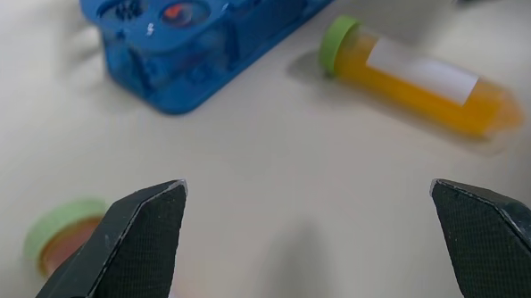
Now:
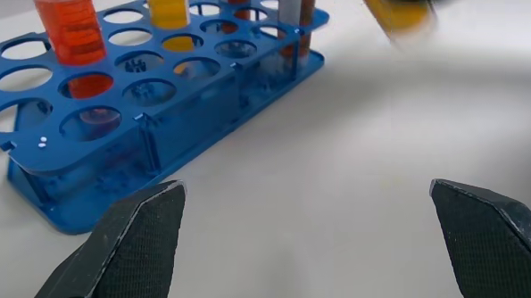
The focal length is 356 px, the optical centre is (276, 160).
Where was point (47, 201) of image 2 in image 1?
[148, 89]
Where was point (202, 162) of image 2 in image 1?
[272, 56]
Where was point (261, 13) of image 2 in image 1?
out of view
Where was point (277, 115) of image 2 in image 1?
[336, 14]
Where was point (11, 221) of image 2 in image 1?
[120, 106]
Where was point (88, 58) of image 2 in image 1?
out of view
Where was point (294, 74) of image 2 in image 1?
out of view
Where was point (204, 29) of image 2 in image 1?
out of view
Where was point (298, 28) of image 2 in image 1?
out of view
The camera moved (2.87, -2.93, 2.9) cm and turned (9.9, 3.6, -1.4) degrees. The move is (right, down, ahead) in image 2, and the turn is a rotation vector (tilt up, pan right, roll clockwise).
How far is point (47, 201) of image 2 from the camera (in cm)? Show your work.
In image 1: (148, 89)
Lens distortion: small
With the camera's turn undone = (148, 89) rotated by (-9.9, -3.6, 1.4) degrees = (126, 147)
Parallax in x = 126 - 47 = 79 px
Pixels from centre = 126 - 276 = -150 px
Depth = (focal length · move right - pixels from centre · move ahead) / parallax = (356 · 2.87 - (-150) · 2.9) / 79 = (1021.72 - (-435)) / 79 = 1456.72 / 79 = 18.4 cm
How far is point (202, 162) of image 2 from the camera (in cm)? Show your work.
In image 1: (272, 56)
Lens distortion: small
With the camera's turn undone = (272, 56) rotated by (-9.9, -3.6, 1.4) degrees = (252, 120)
Parallax in x = 252 - 202 = 50 px
Pixels from centre = 252 - 276 = -24 px
Depth = (focal length · move right - pixels from centre · move ahead) / parallax = (356 · 2.87 - (-24) · 2.9) / 50 = (1021.72 - (-69.6)) / 50 = 1091.32 / 50 = 21.8 cm
